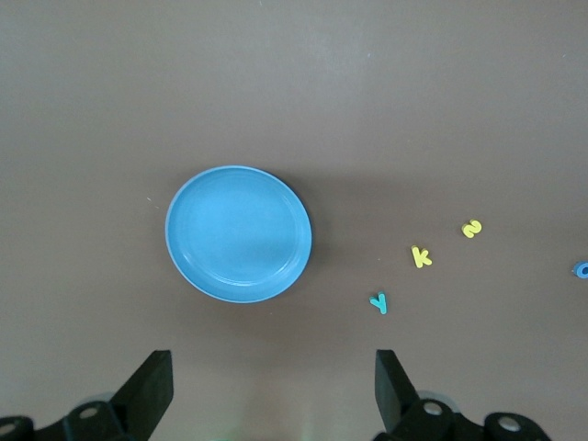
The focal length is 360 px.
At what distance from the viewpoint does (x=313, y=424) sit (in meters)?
0.61

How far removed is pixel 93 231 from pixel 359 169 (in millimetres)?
390

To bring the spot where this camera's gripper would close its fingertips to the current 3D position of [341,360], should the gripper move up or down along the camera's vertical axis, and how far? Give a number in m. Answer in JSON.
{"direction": "down", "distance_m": 0.157}

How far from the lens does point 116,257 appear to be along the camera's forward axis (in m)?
0.53

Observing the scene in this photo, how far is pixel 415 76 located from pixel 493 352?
43.7cm

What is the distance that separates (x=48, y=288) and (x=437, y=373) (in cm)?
63.0

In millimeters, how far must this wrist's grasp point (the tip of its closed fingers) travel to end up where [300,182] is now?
342

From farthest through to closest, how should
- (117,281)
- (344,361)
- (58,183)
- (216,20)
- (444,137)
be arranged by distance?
(344,361) > (117,281) > (58,183) > (444,137) > (216,20)

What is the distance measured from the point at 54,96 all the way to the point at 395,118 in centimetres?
44.1

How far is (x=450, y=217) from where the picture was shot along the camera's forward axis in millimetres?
494

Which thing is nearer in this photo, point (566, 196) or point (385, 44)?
point (385, 44)

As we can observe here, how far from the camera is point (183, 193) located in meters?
0.47

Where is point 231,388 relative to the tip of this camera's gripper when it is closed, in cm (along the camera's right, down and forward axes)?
(-9.8, 21.2, 43.0)

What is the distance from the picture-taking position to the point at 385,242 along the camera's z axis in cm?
50.7

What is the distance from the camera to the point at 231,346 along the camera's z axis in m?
0.57

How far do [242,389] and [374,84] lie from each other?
1.676 feet

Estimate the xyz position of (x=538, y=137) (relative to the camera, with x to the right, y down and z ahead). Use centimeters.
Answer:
(31.5, -11.3, 45.9)

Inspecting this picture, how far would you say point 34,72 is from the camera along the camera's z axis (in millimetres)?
449

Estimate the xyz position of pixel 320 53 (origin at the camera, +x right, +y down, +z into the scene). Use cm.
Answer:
(2.9, -21.0, 43.5)

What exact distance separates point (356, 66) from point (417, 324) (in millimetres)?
384

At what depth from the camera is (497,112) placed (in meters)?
0.45

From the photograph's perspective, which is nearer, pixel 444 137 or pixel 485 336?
pixel 444 137

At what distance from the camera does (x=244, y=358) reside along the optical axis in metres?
0.57

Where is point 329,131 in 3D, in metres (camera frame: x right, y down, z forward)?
(0.042, -0.121, 0.463)

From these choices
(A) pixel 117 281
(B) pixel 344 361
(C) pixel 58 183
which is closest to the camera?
(C) pixel 58 183

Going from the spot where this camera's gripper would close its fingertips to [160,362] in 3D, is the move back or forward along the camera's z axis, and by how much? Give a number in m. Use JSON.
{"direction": "back", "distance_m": 0.025}

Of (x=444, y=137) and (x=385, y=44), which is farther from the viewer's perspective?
(x=444, y=137)
